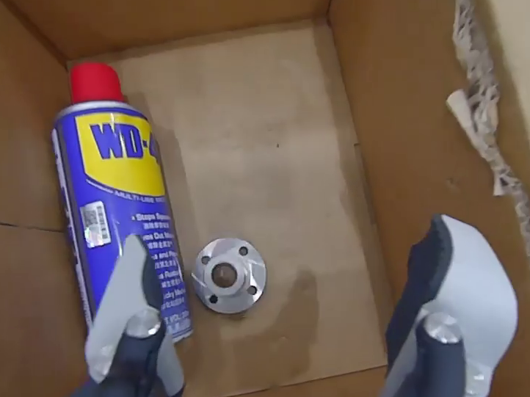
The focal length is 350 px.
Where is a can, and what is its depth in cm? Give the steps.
Pixel: (111, 180)
Endpoints: (69, 230), (170, 211)
Size in pixels = sqrt((170 - 69)^2 + (230 - 211)^2) = 103 px
True size: about 6.0 cm
Distance from the camera = focal length * true size / size in pixels = 350 * 6.0 / 103 = 20.4 cm
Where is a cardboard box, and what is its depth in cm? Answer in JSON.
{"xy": [278, 11], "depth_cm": 27.1}
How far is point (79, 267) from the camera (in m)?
0.209
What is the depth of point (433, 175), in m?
0.183
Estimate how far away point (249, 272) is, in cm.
25.8
